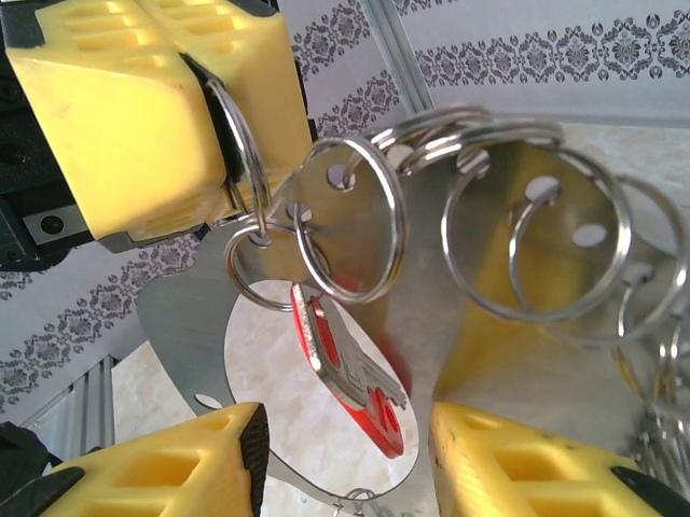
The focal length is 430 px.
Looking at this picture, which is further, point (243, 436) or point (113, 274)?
point (113, 274)

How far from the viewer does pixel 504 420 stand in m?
0.08

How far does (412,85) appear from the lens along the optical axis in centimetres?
80.7

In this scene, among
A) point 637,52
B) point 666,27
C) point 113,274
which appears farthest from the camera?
point 113,274

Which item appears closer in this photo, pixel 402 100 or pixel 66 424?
pixel 66 424

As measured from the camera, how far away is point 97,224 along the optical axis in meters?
0.08

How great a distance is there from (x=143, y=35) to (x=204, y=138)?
1.20 inches

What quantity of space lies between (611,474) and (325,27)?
0.79 metres

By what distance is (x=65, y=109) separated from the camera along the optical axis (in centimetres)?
6.8

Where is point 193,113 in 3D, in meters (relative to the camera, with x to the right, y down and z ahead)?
(-0.022, -0.022, 0.063)

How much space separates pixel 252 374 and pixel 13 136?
0.41 m

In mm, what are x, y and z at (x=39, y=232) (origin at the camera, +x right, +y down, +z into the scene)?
(-94, -10, 130)

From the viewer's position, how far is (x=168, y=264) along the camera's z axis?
0.71m

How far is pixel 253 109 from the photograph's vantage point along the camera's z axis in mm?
70

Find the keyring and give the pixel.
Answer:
(399,232)

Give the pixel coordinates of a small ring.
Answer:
[259,269]

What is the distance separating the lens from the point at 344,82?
76.3cm

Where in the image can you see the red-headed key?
(347, 364)

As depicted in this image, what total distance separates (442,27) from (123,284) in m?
0.66

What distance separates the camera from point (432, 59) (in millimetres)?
742
